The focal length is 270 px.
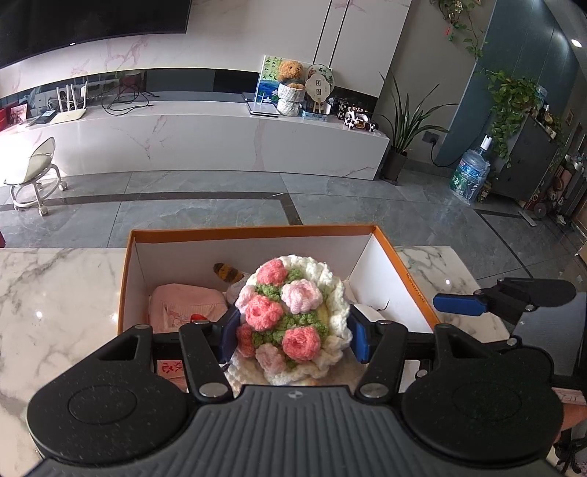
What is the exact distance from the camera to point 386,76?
1.43m

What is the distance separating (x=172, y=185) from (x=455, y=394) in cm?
130.8

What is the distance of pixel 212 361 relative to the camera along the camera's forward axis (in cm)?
7.5

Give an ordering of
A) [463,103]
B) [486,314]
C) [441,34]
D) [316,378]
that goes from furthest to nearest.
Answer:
[463,103]
[441,34]
[486,314]
[316,378]

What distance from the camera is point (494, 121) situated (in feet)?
5.72

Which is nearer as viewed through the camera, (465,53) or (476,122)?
(465,53)

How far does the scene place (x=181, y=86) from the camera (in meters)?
1.20

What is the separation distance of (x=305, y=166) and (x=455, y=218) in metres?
1.07

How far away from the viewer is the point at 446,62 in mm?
1395

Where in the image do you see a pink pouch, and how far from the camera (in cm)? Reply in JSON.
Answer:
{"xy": [187, 306], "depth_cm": 27.8}

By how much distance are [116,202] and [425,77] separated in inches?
78.50

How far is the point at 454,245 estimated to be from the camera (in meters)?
1.37

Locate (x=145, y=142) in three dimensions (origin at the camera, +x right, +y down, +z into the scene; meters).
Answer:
(-0.710, -0.491, 1.102)

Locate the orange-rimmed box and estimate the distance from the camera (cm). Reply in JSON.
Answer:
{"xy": [257, 232], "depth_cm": 29.0}

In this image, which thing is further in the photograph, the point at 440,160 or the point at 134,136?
the point at 440,160

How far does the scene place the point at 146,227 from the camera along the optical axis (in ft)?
3.11

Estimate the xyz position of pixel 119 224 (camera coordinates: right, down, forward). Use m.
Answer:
(-0.692, -0.083, 0.921)

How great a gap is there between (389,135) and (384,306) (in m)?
1.71

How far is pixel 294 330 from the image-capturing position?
0.11m

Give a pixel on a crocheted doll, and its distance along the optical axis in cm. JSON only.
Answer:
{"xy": [294, 312], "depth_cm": 11.5}
